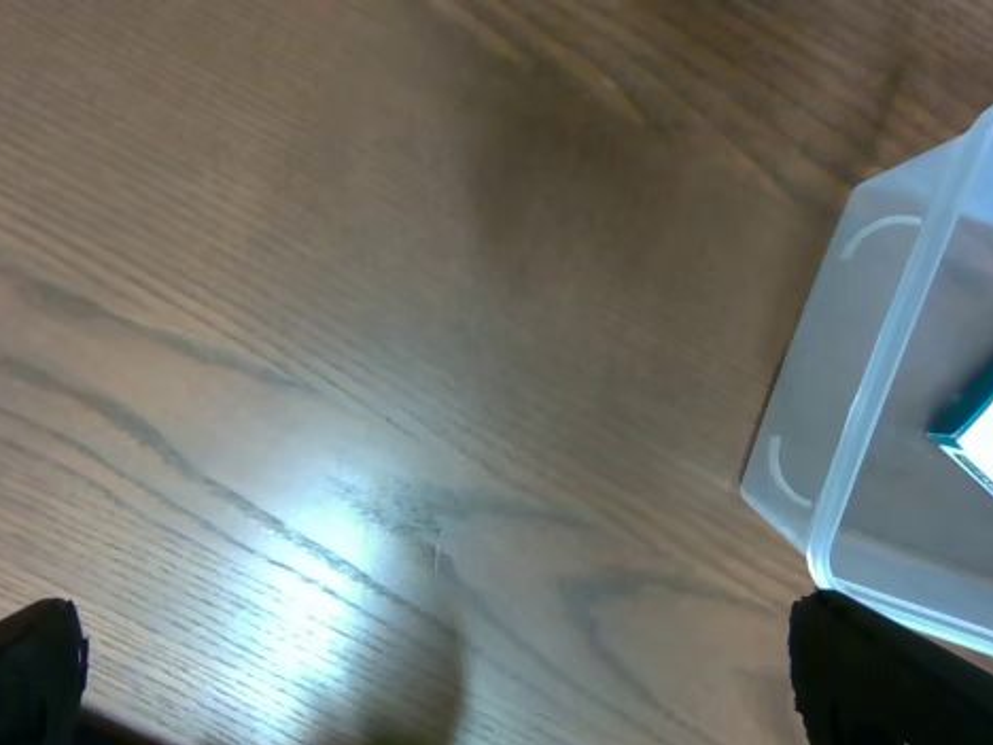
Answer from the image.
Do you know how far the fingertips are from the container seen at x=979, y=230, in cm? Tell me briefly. Looks like 35.1 cm.
